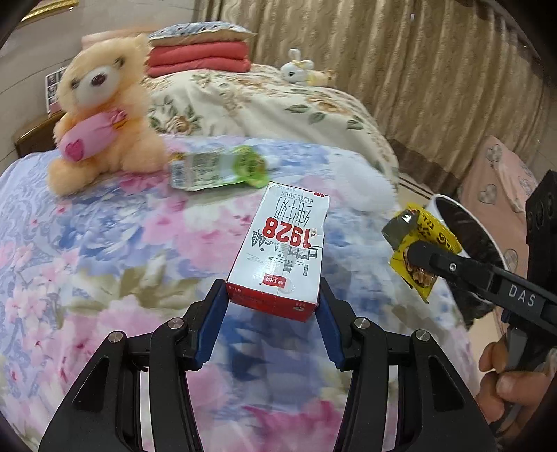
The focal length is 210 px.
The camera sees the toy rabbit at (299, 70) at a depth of 83.8 centimetres.
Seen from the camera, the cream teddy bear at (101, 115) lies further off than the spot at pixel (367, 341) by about 9.7 centimetres.
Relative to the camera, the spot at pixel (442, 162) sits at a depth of 137.1 centimetres.
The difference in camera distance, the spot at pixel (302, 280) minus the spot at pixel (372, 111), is -129.0 centimetres.
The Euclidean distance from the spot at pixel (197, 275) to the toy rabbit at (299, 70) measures 108.2 centimetres.
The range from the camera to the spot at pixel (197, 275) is 15.9 centimetres.
